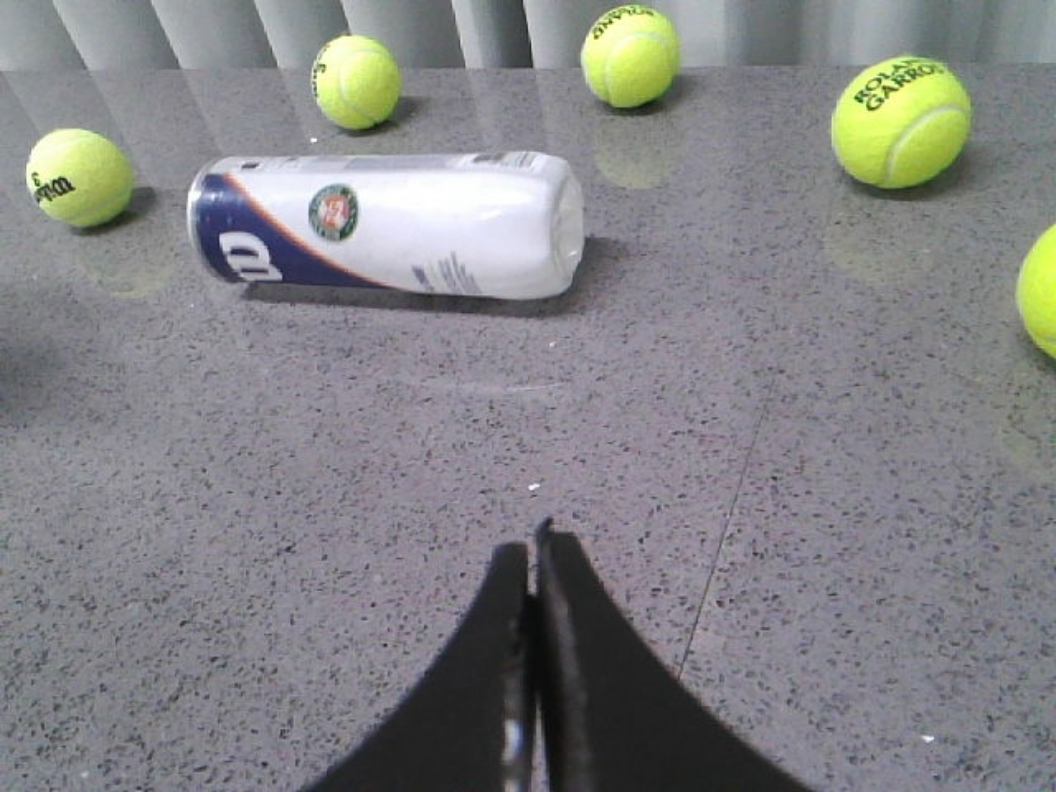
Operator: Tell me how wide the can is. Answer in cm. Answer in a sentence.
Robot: The breadth of the can is about 6.8 cm.
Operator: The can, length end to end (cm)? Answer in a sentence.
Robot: The longest measurement of the can is around 21.2 cm.
